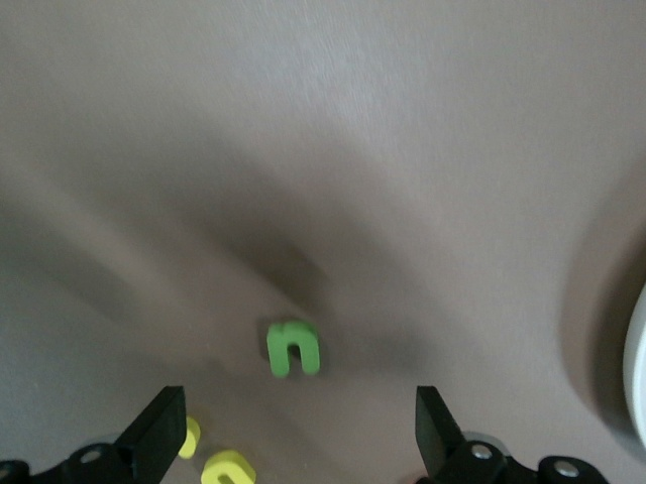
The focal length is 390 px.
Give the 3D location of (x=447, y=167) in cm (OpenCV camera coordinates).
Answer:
(5.3, -3.4, 16.9)

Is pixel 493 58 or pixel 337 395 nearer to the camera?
pixel 493 58

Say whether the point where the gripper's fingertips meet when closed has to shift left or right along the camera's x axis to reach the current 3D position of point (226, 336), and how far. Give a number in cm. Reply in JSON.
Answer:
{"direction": "left", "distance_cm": 3.7}

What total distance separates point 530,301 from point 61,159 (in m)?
0.220

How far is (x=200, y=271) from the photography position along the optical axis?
0.579 feet

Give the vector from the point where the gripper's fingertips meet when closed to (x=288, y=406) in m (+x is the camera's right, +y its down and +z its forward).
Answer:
(-0.009, 0.019, 0.034)

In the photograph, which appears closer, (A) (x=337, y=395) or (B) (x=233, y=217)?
(B) (x=233, y=217)

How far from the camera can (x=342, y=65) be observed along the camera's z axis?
156mm

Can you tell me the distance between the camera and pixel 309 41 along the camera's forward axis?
0.153 metres

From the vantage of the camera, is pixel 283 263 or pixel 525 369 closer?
pixel 283 263

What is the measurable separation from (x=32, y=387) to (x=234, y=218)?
0.132 meters

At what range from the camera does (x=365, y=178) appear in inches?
6.64

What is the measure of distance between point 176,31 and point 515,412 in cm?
24.0

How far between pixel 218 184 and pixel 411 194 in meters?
0.083

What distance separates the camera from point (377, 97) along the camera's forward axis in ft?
0.524

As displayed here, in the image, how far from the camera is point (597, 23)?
0.156 m

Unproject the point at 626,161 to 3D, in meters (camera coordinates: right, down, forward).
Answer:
(0.133, -0.038, 0.172)

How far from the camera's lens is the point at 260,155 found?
16.4 centimetres

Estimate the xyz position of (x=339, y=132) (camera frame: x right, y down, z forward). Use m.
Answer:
(0.006, -0.047, 0.163)

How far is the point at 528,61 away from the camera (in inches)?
6.24

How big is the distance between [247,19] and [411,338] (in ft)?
0.512

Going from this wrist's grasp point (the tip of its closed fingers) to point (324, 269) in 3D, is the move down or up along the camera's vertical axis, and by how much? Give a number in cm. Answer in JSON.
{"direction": "up", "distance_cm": 5.2}

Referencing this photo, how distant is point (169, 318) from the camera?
182mm

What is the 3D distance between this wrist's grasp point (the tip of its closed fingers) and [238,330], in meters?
0.044

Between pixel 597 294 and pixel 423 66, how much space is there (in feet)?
0.451
